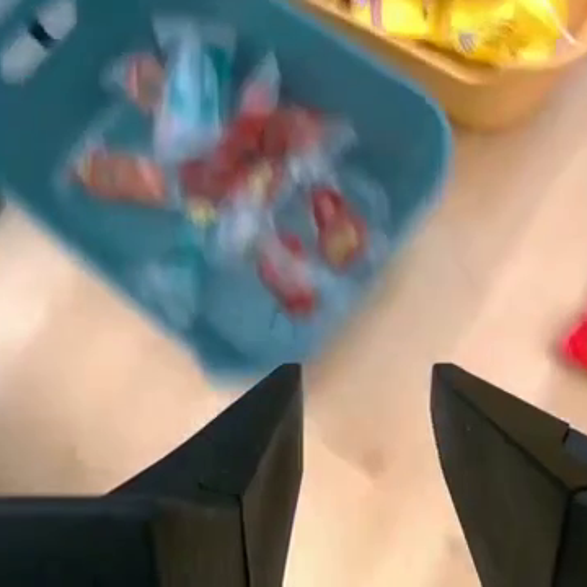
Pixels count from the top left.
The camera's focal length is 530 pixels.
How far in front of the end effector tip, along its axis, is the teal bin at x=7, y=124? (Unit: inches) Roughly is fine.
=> approximately 7in
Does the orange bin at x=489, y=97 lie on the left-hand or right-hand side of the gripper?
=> right
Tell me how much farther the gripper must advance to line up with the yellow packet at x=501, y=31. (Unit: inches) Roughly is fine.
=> approximately 8in
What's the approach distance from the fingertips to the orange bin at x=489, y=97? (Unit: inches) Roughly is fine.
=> approximately 7in
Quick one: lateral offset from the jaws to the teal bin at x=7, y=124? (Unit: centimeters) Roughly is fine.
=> left 16cm
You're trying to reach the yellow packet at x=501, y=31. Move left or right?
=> right
